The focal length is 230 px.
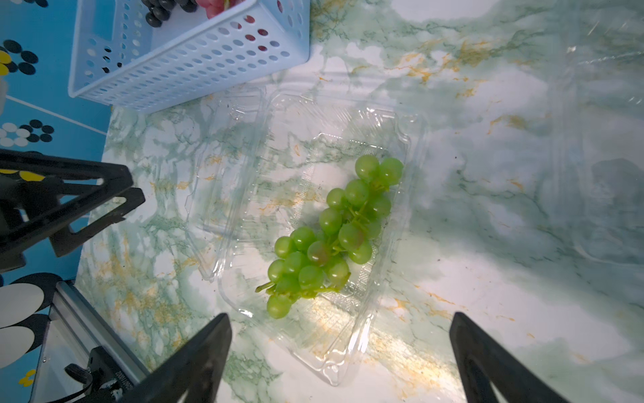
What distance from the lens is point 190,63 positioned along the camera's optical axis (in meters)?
0.24

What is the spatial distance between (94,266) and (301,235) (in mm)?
451

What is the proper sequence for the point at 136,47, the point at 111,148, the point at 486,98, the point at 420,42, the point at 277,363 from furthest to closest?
the point at 111,148 > the point at 136,47 > the point at 277,363 > the point at 420,42 > the point at 486,98

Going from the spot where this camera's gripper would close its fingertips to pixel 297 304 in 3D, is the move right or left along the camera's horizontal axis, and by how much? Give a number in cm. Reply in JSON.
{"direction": "left", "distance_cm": 3.6}

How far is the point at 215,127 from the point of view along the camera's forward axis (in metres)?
0.29

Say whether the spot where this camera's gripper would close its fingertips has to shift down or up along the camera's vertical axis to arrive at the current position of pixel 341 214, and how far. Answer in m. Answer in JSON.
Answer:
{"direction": "up", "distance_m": 0.038}

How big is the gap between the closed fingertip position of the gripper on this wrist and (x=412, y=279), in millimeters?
102

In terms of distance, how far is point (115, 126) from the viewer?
407 mm

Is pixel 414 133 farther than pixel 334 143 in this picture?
No

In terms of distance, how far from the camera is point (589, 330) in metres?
0.14

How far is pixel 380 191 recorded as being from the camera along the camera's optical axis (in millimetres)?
178

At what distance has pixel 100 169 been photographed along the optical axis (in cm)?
15.7

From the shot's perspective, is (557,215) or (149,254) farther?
(149,254)

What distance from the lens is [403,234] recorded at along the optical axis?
0.18 meters

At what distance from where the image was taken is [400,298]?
17.9 cm

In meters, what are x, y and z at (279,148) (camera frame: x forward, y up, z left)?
(0.243, 0.050, 0.059)

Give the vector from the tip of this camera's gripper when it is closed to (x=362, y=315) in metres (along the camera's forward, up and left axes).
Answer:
(0.095, -0.042, -0.023)

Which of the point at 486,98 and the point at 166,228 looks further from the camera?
the point at 166,228

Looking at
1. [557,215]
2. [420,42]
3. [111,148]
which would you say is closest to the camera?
[557,215]

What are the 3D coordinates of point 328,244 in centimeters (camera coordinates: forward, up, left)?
(17.8, -3.5, 0.4)

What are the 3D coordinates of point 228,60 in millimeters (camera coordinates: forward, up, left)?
(233, 133, 110)

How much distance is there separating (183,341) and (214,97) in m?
0.29

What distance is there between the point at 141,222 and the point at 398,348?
1.284 feet

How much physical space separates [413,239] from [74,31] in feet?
1.58

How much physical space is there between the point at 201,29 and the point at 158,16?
257mm

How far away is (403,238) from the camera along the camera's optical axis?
7.19 inches

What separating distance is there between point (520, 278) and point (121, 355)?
499mm
